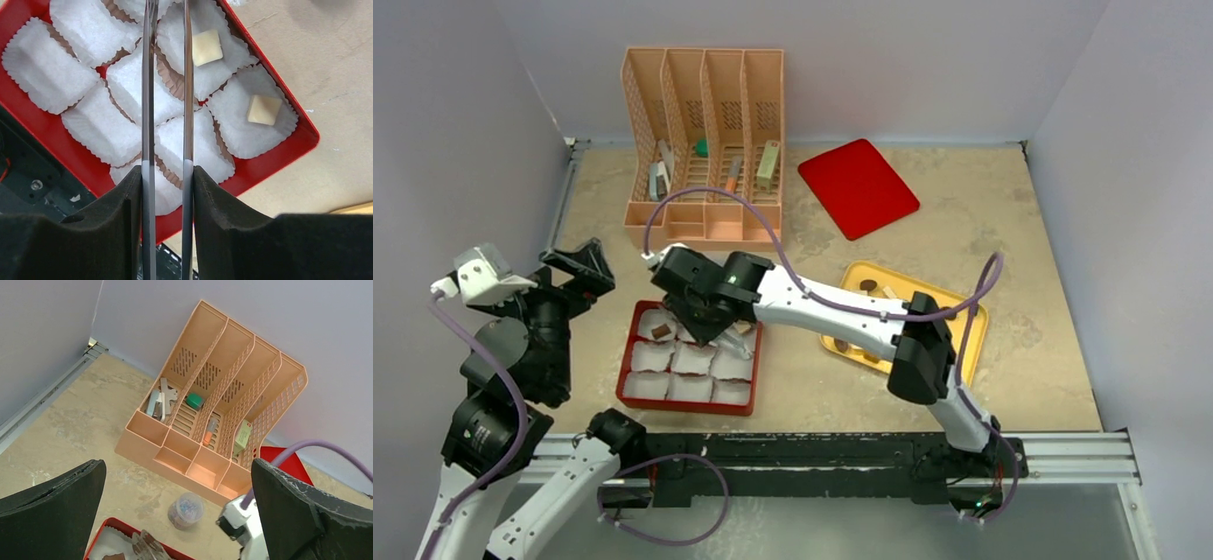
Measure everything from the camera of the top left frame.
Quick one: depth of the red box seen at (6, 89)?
roughly 23.7 cm
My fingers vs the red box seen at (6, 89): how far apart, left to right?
left: 15.4 cm
